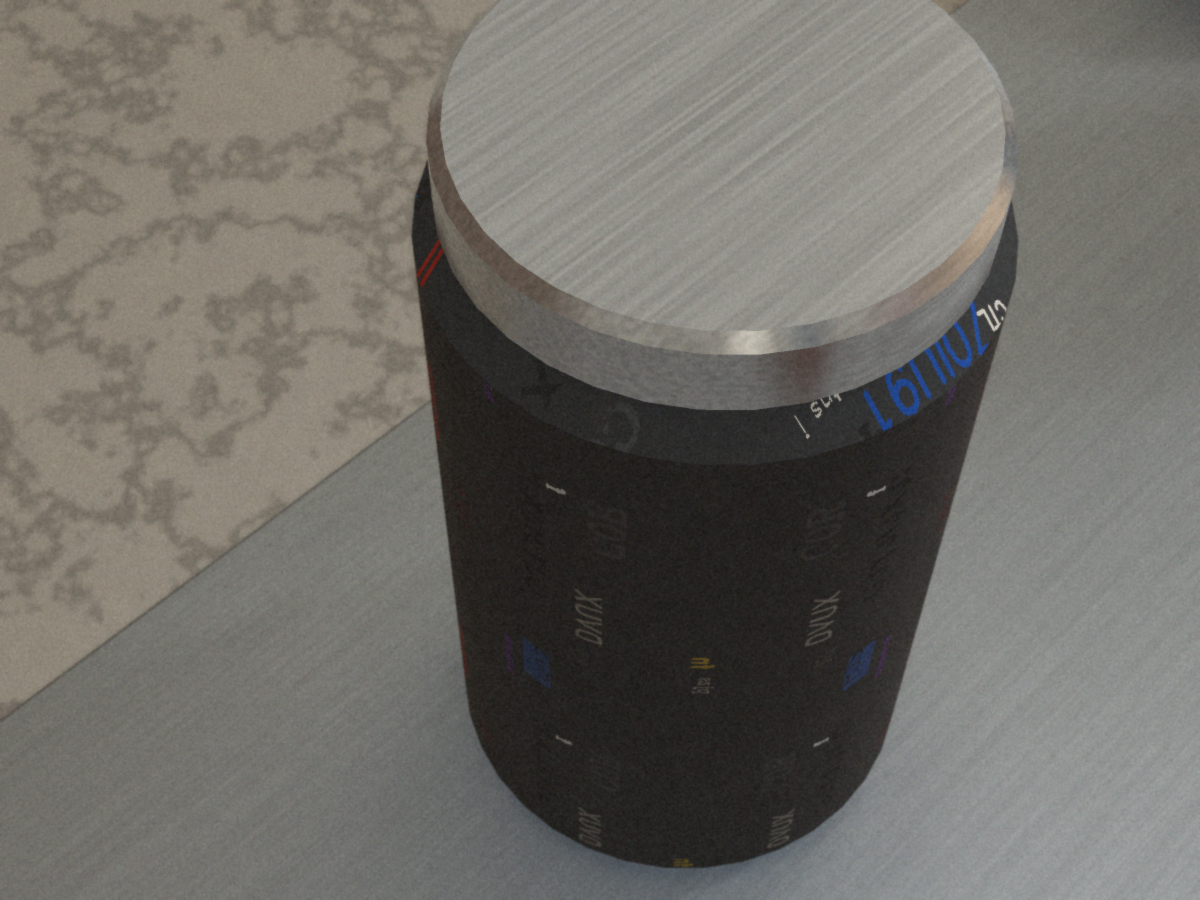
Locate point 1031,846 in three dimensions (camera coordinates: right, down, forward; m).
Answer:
(0.081, 0.074, 0.344)

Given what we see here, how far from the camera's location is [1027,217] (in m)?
0.437

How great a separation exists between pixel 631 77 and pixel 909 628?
0.359 feet

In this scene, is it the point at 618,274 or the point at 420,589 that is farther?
the point at 420,589

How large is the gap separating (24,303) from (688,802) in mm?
1384

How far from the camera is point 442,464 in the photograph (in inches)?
11.09

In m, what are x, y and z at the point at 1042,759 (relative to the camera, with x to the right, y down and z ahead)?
(0.085, 0.060, 0.354)

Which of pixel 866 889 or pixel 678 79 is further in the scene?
pixel 866 889

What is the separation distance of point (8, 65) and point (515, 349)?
5.436 feet

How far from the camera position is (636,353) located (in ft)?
0.724

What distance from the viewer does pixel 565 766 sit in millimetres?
314

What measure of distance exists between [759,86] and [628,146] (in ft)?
0.067

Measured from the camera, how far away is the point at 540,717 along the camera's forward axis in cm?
30.5

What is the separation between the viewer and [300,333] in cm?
156.5

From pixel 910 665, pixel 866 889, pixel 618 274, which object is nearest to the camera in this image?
pixel 618 274

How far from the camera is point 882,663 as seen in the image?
0.299 metres

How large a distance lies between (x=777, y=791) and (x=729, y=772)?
15 mm

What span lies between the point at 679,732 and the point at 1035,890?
0.298 feet

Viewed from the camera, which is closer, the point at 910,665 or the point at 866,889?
the point at 866,889

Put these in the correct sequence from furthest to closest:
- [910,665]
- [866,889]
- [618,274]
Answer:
[910,665] > [866,889] > [618,274]

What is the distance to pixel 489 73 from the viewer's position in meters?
0.243

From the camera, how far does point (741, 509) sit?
9.41 inches

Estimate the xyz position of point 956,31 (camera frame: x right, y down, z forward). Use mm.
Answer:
(48, -57, 248)
